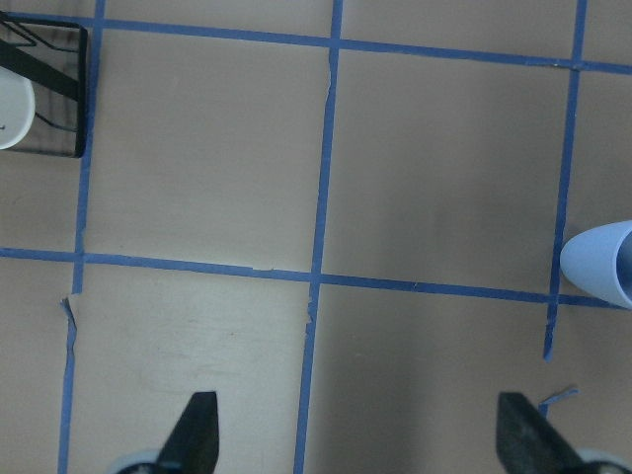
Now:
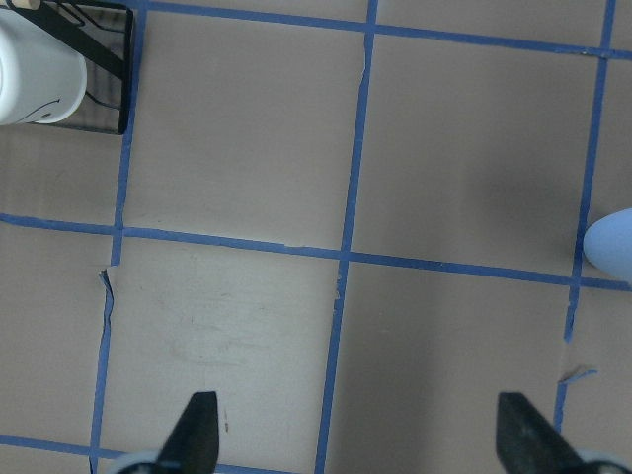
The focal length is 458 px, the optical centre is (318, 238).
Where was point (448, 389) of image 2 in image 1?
[425, 413]
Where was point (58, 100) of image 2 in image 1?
[3, 127]
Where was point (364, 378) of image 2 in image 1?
[339, 404]
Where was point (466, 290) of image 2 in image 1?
[441, 311]
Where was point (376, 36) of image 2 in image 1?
[341, 51]
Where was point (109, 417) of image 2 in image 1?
[75, 451]
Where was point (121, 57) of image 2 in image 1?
[76, 78]
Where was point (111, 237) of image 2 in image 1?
[71, 264]
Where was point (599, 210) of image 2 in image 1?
[575, 226]
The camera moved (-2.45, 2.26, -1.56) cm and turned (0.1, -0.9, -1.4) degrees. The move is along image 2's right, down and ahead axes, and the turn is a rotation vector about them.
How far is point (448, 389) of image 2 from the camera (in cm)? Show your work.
Same point in image 1: (425, 413)
Lens distortion: small
With the camera's turn undone = (425, 413) rotated by (-0.1, 0.9, 1.4) degrees = (428, 417)
Parallax in y = 417 − 389 = 28 px
Pixels from centre = 417 − 238 = 179 px
Depth = (focal length × move down − pixels from centre × move ahead) / parallax = (458 × 2.26 − 179 × (-1.56)) / 28 = (1035.08 − (-279.24)) / 28 = 1314.32 / 28 = 46.9 cm
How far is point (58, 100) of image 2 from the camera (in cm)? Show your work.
Same point in image 1: (3, 127)
Lens distortion: small
With the camera's turn undone = (3, 127) rotated by (-0.1, 0.9, 1.4) degrees = (16, 122)
Parallax in x = 16 − 58 = -42 px
Pixels from centre = 16 − 318 = -302 px
Depth = (focal length × move right − pixels from centre × move ahead) / parallax = (458 × (-2.45) − (-302) × (-1.56)) / (-42) = (-1122.1 − 471.12) / (-42) = -1593.22 / (-42) = 37.9 cm
